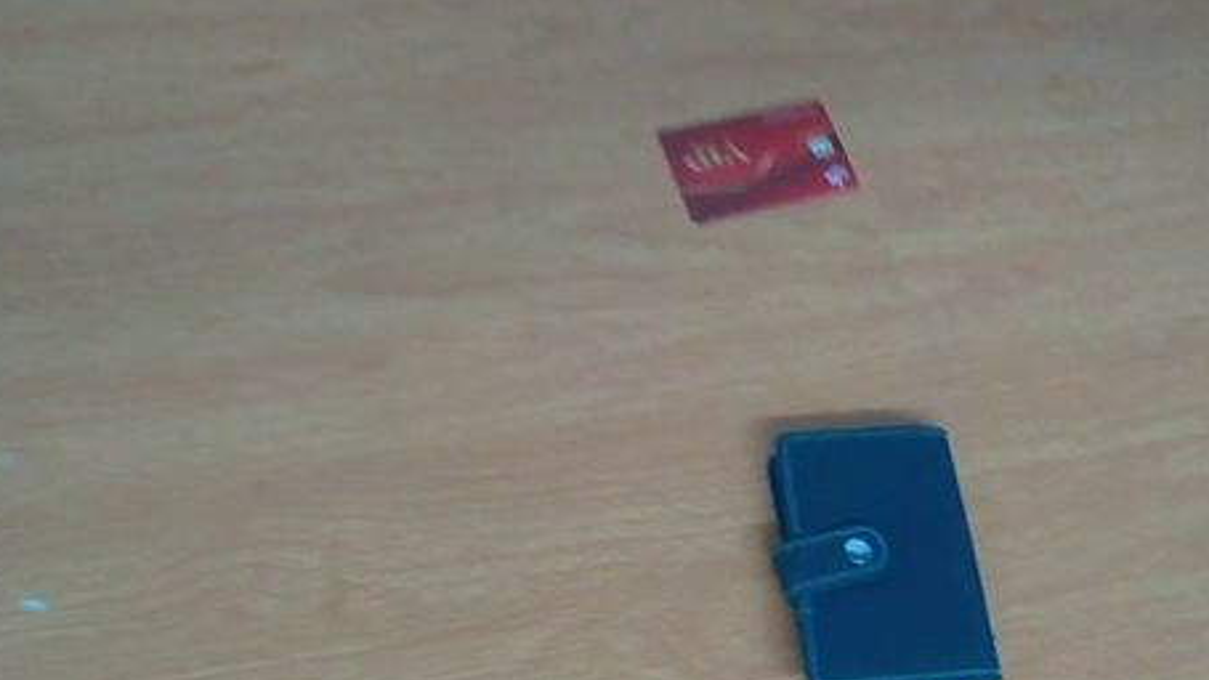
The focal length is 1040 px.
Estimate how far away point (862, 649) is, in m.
0.390
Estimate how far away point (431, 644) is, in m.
0.393
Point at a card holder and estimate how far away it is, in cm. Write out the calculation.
Location: (875, 561)
Edges: (778, 583), (970, 539)
Size in the image = √((970 − 778)² + (583 − 539)²) = 197 px
Actual size ≈ 8.0 cm
Distance from the camera = focal length × actual size / size in the image = 1040 × 8.0 / 197 = 42.2 cm
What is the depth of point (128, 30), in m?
0.482
